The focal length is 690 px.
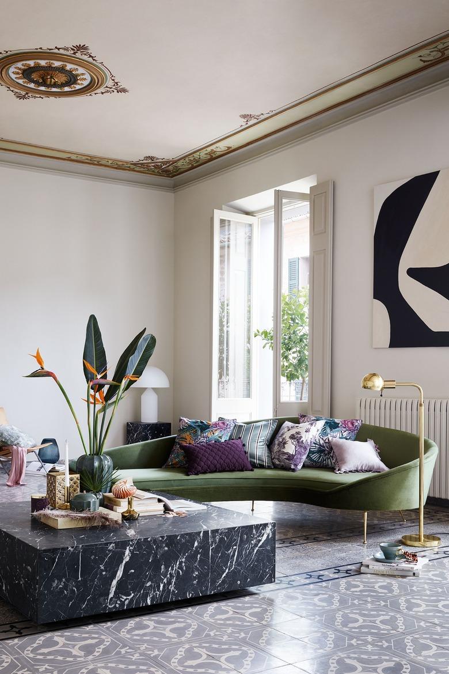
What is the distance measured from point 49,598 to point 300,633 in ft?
3.26

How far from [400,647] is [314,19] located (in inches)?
155

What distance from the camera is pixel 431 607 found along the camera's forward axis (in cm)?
307

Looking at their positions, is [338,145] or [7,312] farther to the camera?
[7,312]

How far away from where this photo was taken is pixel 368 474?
4.72 meters

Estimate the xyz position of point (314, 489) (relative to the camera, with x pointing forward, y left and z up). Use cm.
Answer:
(451, -58, -99)

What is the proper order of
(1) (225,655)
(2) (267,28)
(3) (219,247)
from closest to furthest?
1. (1) (225,655)
2. (2) (267,28)
3. (3) (219,247)

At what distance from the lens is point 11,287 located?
7.69m

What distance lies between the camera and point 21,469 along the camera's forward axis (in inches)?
201

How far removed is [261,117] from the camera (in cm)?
655

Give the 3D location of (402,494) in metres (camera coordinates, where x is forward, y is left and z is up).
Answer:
(4.27, -1.09, -0.97)

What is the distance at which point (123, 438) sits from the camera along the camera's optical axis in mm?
8352

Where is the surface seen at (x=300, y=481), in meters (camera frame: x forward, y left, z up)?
(4.60, -0.50, -0.96)

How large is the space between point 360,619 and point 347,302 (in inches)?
143

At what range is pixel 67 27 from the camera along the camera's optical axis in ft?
16.0

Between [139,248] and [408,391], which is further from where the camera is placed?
[139,248]

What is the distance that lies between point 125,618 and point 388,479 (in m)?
1.99

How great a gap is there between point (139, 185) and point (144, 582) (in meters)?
6.40

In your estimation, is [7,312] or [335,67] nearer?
[335,67]

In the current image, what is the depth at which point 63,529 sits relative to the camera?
3096mm

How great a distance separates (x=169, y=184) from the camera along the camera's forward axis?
28.8 feet

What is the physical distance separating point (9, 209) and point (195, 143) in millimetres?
2205

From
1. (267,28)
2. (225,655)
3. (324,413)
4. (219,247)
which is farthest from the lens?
(219,247)
